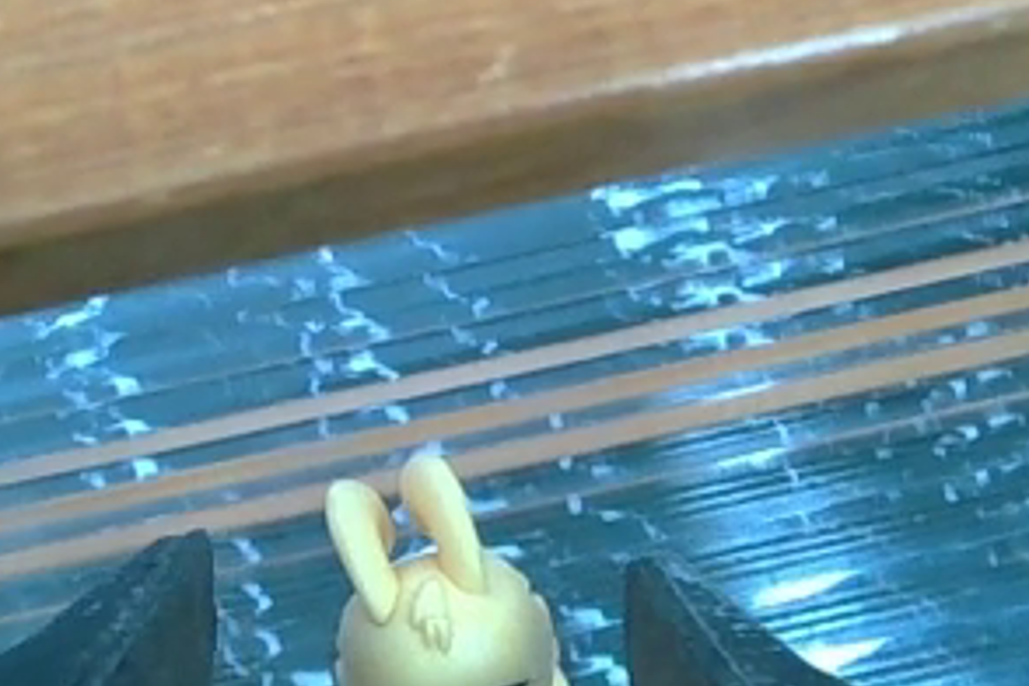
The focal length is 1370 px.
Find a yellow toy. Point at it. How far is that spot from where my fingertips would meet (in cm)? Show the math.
Where the fingertips would meet: pixel (424, 589), depth ≈ 14.9 cm
Yellow toy: pixel (449, 677), depth ≈ 13.9 cm
Forward = object depth - fingertip depth = 13.9 - 14.9 = -1.0 cm
Right of the fingertips ≈ 0.3 cm
Down from the fingertips ≈ 0.8 cm
Straight-line distance = √(forward² + right² + down²) = √((-1.0)² + 0.3² + 0.8²) = 1.3 cm
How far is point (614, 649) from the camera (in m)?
0.338
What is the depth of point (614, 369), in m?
0.367
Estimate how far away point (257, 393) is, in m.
0.370
